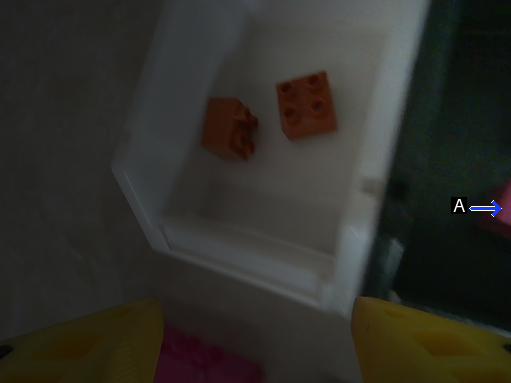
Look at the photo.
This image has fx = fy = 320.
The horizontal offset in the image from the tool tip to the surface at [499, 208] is 105 millimeters right.
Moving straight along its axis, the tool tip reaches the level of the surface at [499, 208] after 50 millimeters.
